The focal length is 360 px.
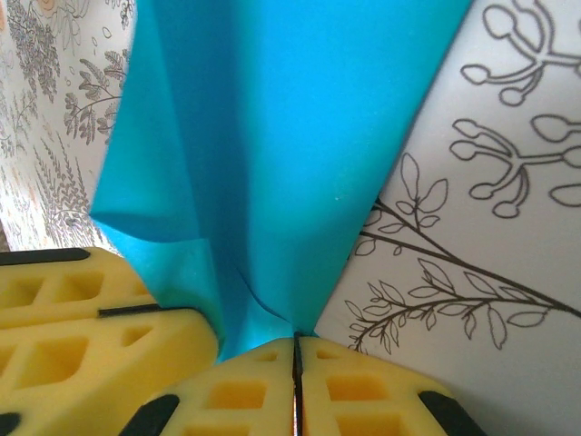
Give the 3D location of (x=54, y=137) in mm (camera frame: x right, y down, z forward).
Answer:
(-141, -47, 208)

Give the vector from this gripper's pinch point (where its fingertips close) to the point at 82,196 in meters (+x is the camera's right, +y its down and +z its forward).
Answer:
(-0.122, -0.048, 0.107)

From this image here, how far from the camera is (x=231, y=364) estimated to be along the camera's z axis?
74mm

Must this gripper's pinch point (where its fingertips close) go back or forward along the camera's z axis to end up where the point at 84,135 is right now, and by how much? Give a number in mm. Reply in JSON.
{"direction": "forward", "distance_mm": 77}

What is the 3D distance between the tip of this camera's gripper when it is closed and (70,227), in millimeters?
213

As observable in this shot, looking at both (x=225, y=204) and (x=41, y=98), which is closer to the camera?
(x=225, y=204)

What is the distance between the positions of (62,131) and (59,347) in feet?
0.539

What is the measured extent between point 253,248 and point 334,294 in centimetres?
2.2

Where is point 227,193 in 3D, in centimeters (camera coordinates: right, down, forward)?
(-1.5, -0.6, 8.2)

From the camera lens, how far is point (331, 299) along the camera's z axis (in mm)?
81

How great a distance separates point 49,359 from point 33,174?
27.1cm

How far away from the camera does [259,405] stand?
0.068 m

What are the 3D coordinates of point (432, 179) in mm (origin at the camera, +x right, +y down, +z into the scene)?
(23, -6, 58)

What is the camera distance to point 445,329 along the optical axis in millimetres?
63

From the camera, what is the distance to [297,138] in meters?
0.069

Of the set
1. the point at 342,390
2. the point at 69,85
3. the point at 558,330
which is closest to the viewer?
the point at 558,330

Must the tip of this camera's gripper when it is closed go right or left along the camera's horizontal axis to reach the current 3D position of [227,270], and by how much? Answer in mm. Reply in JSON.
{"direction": "left", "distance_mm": 18}

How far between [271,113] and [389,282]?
0.133 ft

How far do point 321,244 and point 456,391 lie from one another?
0.037 m

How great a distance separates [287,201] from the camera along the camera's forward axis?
75 mm

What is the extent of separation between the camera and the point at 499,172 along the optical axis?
51 mm

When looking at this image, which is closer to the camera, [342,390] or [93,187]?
[342,390]

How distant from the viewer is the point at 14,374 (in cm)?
6.4

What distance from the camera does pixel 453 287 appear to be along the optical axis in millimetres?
60

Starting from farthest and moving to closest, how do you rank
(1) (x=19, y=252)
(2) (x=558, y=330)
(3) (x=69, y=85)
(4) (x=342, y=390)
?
(3) (x=69, y=85) > (1) (x=19, y=252) > (4) (x=342, y=390) > (2) (x=558, y=330)

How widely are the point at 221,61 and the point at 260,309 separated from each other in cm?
6.1

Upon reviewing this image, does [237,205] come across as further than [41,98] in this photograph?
No
